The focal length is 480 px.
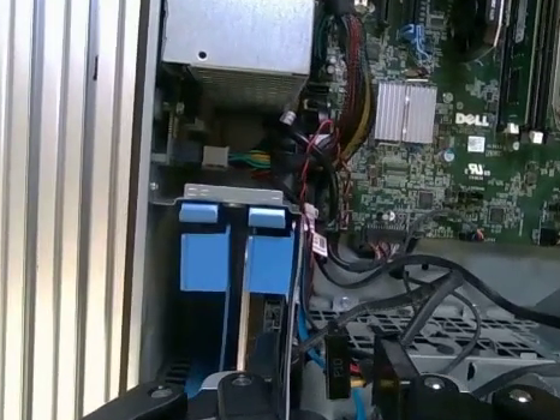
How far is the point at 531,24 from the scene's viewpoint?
1.069 ft

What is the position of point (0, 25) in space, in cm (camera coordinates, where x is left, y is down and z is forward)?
(20.3, -13.4, 34.6)

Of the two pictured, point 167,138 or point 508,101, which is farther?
point 508,101

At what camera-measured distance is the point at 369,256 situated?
1.167 feet

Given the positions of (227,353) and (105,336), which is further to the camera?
(105,336)

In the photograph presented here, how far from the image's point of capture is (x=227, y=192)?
212mm

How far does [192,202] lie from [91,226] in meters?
0.184

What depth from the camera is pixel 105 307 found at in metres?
0.366

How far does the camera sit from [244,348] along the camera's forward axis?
22.3cm

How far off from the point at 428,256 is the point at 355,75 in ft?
0.516

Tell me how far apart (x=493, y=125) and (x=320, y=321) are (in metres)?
0.194

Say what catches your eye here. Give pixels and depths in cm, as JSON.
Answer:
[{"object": "black connector", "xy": [340, 358], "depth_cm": 16.8}]

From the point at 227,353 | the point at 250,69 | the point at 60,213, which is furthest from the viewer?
the point at 60,213

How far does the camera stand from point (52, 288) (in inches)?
14.24

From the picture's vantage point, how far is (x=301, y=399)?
27.5cm

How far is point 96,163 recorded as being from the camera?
360 mm

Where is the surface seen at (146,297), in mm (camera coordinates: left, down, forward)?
(59, 39, 213)

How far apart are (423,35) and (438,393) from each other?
0.294 m
